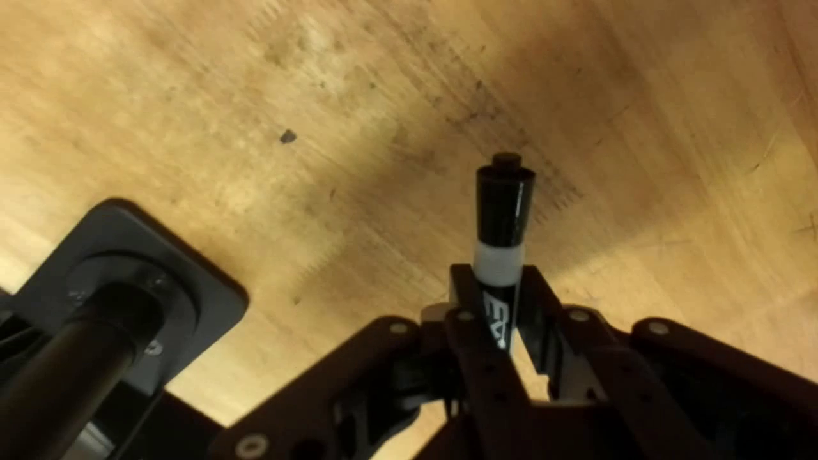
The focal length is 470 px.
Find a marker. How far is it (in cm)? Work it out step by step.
Pixel: (503, 177)
Opposite edges: (475, 247), (523, 253)
Size in the image = √((523 − 475)² + (253 − 247)²) = 48 px
True size ≈ 1.6 cm
Distance from the camera = focal length × true size / size in the image = 470 × 1.6 / 48 = 15.7 cm
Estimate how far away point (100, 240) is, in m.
0.20
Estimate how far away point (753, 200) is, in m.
0.20
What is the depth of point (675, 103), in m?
0.18
